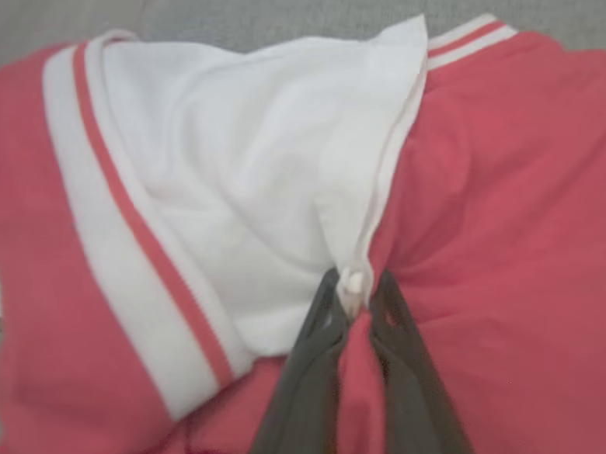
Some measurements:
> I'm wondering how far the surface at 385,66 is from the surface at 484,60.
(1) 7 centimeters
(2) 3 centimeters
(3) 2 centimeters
(2)
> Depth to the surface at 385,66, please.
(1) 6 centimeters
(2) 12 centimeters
(2)
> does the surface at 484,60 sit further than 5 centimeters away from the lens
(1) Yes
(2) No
(1)
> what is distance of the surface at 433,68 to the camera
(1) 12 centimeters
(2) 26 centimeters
(1)
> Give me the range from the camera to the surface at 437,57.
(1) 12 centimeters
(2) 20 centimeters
(1)
